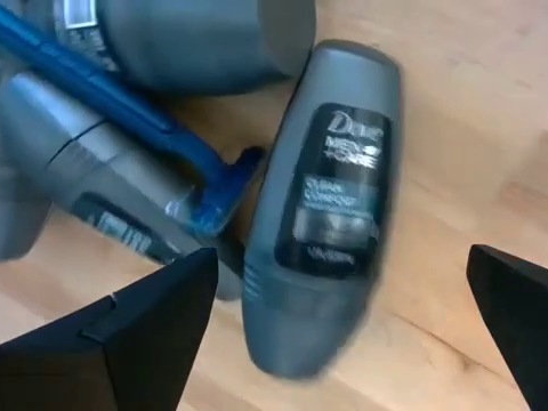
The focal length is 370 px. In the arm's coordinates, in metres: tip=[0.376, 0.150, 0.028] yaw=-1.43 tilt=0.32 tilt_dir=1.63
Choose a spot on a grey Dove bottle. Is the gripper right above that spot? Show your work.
Grey Dove bottle: at (324, 206)
Spot straight below the gripper: (356, 261)
Offset right in the picture ≈ -0.010 m
Offset up in the picture ≈ 0.017 m
Picture right, in the arm's axes = (cos(yaw), sin(yaw)) = (cos(-1.43), sin(-1.43)) = (0.140, -0.990)
Picture up, in the arm's axes = (-sin(yaw), cos(yaw)) = (0.990, 0.140)
Move = offset right · picture right + offset up · picture up = -0.010 · (0.140, -0.990) + 0.017 · (0.990, 0.140) = (0.015, 0.012) m
New position = tip + move = (0.376, 0.150) + (0.015, 0.012) = (0.391, 0.162) m
Length of the move = √(0.015² + 0.012²) = 0.019 m
Lined up (within 0.02 m)? 0.019 < 0.02, so yes
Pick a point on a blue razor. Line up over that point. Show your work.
Blue razor: at (125, 103)
Spot straight below the gripper: (356, 261)
Offset right in the picture ≈ -0.077 m
Offset up in the picture ≈ 0.045 m
Picture right, in the arm's axes = (cos(yaw), sin(yaw)) = (cos(-1.43), sin(-1.43)) = (0.140, -0.990)
Picture up, in the arm's axes = (-sin(yaw), cos(yaw)) = (0.990, 0.140)
Move = offset right · picture right + offset up · picture up = -0.077 · (0.140, -0.990) + 0.045 · (0.990, 0.140) = (0.034, 0.083) m
New position = tip + move = (0.376, 0.150) + (0.034, 0.083) = (0.410, 0.233) m
Length of the move = √(0.034² + 0.083²) = 0.090 m
Lined up already (within 0.02 m)? 0.090 ≥ 0.02, so no
